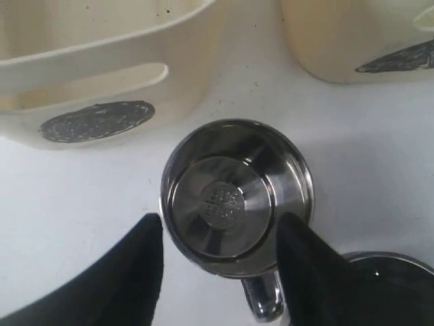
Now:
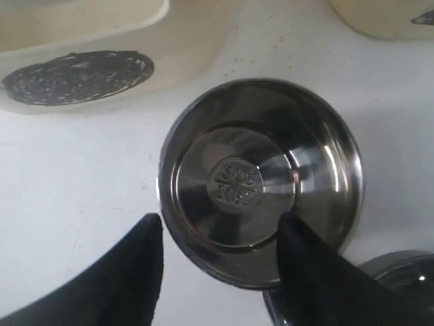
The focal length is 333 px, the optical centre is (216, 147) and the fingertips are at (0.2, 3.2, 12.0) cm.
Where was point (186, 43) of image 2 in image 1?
[180, 92]
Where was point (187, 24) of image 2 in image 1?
[181, 80]
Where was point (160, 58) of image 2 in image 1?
[159, 104]
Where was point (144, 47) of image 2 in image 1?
[149, 97]
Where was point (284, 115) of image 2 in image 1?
[255, 144]
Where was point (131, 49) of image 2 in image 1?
[139, 100]
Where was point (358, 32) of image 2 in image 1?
[317, 78]
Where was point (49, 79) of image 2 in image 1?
[75, 123]
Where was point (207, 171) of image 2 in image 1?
[197, 194]
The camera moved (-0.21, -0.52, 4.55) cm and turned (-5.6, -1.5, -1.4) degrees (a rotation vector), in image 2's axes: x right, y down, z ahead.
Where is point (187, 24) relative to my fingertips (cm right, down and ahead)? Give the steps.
Same point in image 1: (181, 80)
Lens distortion: small
With the camera's turn undone = (181, 80) rotated by (5.6, 1.5, 1.4) degrees = (191, 45)
Shift in y = 45 - 24 = 21 px
Pixels from centre = 45 - 147 = -102 px
Depth = (focal length * move down - pixels from centre * move ahead) / shift = (333 * (-0.52) - (-102) * 4.55) / 21 = (-173.16 - (-464.1)) / 21 = 290.94 / 21 = 13.9 cm
Right of the camera = (x - centre x) * depth / focal length = (187 - 216) * 13.9 / 333 = -1.2 cm
Down from the camera = (y - centre y) * depth / focal length = (24 - 147) * 13.9 / 333 = -5.1 cm
From the fingertips = (right, down, depth) - fingertips = (-1.2, -5.1, 13.9) - (0.2, 3.2, 12.0) = (-1.4, -8.3, 1.9) cm
Between the fingers? no
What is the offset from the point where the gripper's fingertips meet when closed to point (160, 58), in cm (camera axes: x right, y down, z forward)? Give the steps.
Same point in image 1: (159, 104)
Lens distortion: small
With the camera's turn undone = (159, 104) rotated by (5.6, 1.5, 1.4) degrees = (168, 69)
Shift in y = 69 - 58 = 11 px
Pixels from centre = 69 - 147 = -78 px
Depth = (focal length * move down - pixels from centre * move ahead) / shift = (333 * (-0.52) - (-78) * 4.55) / 11 = (-173.16 - (-354.9)) / 11 = 181.74 / 11 = 16.5 cm
Right of the camera = (x - centre x) * depth / focal length = (160 - 216) * 16.5 / 333 = -2.8 cm
Down from the camera = (y - centre y) * depth / focal length = (58 - 147) * 16.5 / 333 = -4.4 cm
From the fingertips = (right, down, depth) - fingertips = (-2.8, -4.4, 16.5) - (0.2, 3.2, 12.0) = (-3.0, -7.6, 4.5) cm
Between the fingers? no
